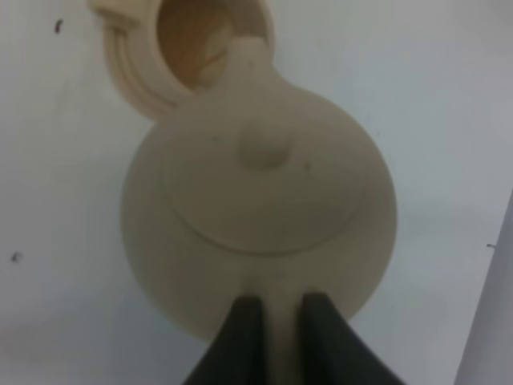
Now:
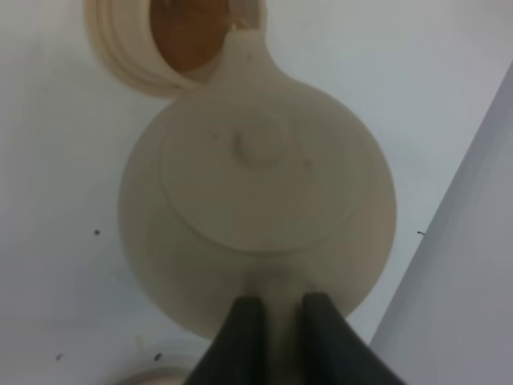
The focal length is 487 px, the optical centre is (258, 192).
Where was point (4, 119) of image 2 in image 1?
[42, 164]
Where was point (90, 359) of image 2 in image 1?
out of view
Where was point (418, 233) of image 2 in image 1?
[488, 246]
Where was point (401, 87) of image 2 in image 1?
[434, 91]
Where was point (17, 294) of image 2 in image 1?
[71, 339]
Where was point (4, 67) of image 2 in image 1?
[37, 115]
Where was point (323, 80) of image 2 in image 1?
[349, 93]
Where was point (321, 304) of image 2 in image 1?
on the gripper
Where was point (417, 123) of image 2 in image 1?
[460, 126]
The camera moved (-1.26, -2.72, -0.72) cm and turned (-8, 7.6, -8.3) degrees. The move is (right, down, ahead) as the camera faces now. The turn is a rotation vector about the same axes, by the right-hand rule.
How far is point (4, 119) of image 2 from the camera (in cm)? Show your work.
Match in image 1: (42, 164)
Lens distortion: small
Corrected for the turn = (42, 164) rotated by (8, -7.6, 8.3) degrees = (-35, 51)
Parallax in y = 51 - 119 = -68 px
Pixels from centre = 51 - 192 = -141 px
Depth = (focal length × move down - pixels from centre × move ahead) / parallax = (487 × (-2.72) - (-141) × (-0.72)) / (-68) = (-1324.64 - 101.52) / (-68) = -1426.16 / (-68) = 21.0 cm
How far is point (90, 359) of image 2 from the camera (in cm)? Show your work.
Match in image 1: out of view, so can't triangulate
Depth by eye ≈ 27.4 cm
